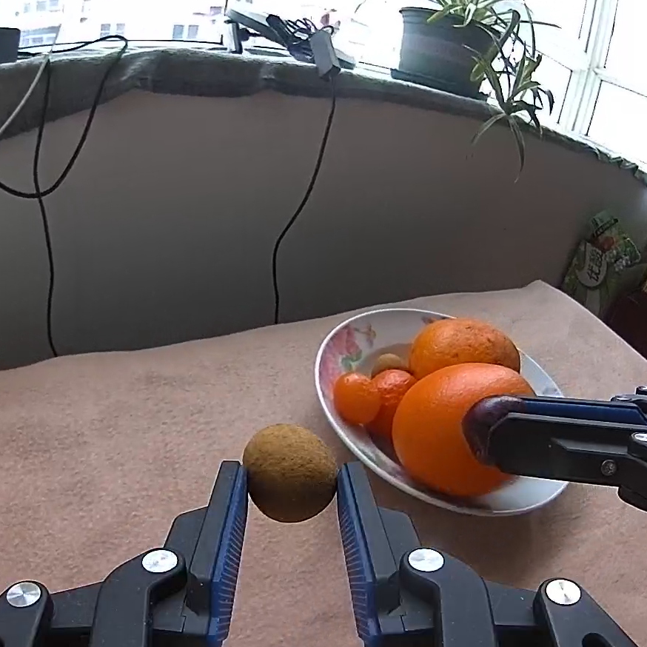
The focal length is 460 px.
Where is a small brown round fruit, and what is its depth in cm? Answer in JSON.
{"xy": [291, 468], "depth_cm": 12.1}
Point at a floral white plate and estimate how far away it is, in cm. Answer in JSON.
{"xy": [369, 334], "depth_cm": 31.4}
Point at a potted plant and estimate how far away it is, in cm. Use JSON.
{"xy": [476, 33], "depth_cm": 40.9}
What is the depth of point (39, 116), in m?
0.287
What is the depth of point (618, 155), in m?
0.673
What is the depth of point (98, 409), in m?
0.252
